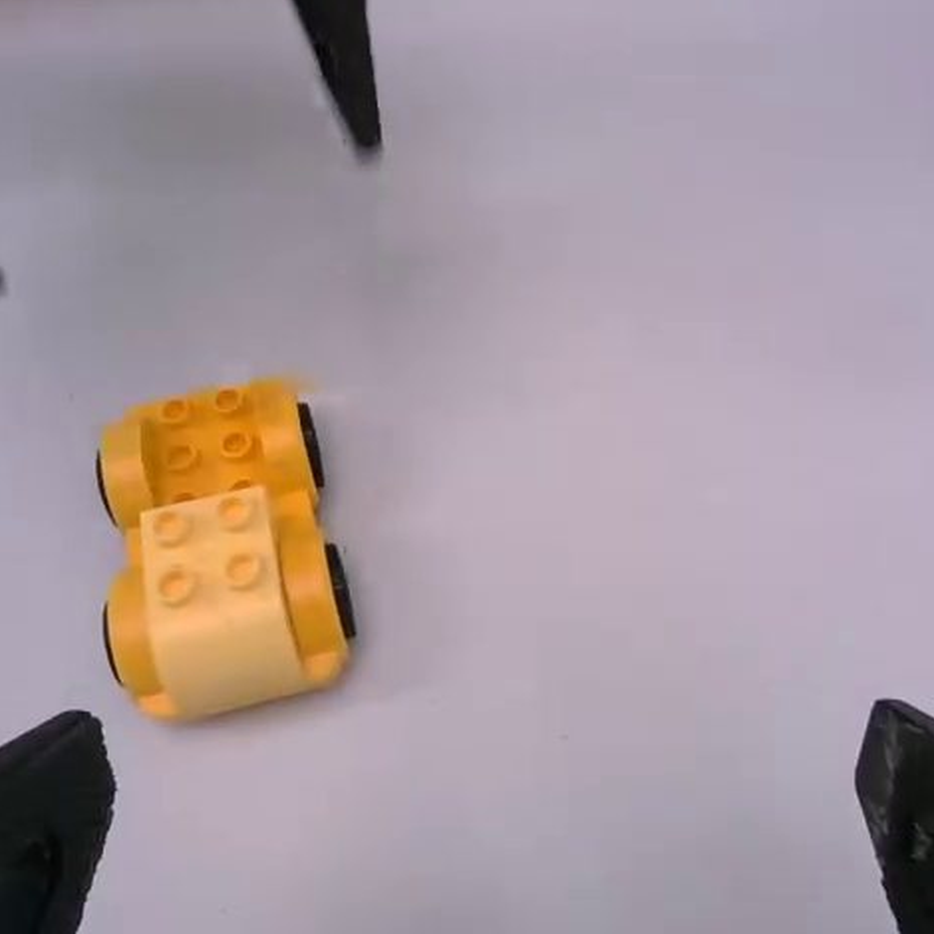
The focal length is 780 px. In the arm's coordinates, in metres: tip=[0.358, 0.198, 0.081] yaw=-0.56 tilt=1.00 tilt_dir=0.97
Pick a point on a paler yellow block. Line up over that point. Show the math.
Paler yellow block: pixel (215, 599)
Spot straight below the gripper: (459, 847)
Gap right in the picture ≈ -0.059 m
Gap up in the picture ≈ 0.051 m
Picture right, in the arm's axes = (cos(yaw), sin(yaw)) = (cos(-0.56), sin(-0.56)) = (0.847, -0.531)
Picture up, in the arm's axes = (-sin(yaw), cos(yaw)) = (0.531, 0.847)
Move = gap right × picture right + gap up × picture up = -0.059 × (0.847, -0.531) + 0.051 × (0.531, 0.847) = (-0.023, 0.075) m
Goal = tip + move = (0.358, 0.198) + (-0.023, 0.075) = (0.335, 0.273) m
Distance to move = √((-0.023)² + 0.075²) = 0.078 m
Already lined up (within 0.02 m)? 0.078 ≥ 0.02, so no
